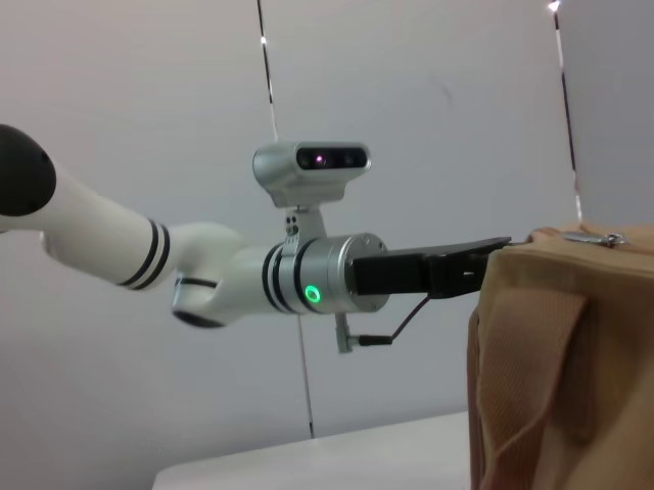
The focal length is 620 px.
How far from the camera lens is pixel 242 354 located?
80.0 cm

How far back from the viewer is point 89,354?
30.32 inches

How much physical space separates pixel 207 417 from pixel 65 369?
0.600 ft

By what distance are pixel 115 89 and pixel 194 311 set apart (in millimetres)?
393

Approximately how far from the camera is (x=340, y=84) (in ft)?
2.689

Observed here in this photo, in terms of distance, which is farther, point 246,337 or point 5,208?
point 246,337

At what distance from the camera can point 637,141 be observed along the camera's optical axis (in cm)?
78.5

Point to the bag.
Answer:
[557, 357]

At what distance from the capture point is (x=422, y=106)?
0.837m

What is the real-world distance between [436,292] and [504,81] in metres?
0.543

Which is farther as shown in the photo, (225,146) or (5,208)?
(225,146)

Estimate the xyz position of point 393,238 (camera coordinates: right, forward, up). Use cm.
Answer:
(8.1, 83.1, 1.1)

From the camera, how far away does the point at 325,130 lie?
0.817m

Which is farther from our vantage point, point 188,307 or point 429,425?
point 429,425

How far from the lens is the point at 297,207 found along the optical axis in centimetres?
49.3

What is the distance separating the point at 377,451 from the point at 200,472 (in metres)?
0.207

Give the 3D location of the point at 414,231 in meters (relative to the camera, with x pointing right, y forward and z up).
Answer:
(0.109, 0.835, 0.021)

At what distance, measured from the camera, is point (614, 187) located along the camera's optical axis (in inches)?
32.48
